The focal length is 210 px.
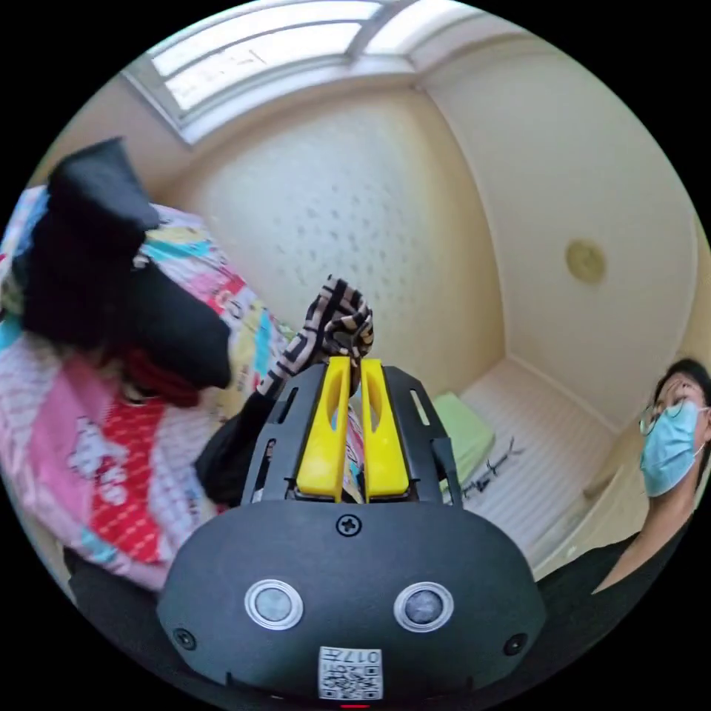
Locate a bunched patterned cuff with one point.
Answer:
(337, 318)

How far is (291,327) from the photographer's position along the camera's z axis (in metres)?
1.57

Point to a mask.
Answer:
(666, 444)

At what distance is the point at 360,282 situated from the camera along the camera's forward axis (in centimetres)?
156.2

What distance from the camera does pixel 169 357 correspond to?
11.96 inches

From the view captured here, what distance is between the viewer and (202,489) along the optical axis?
29.4cm
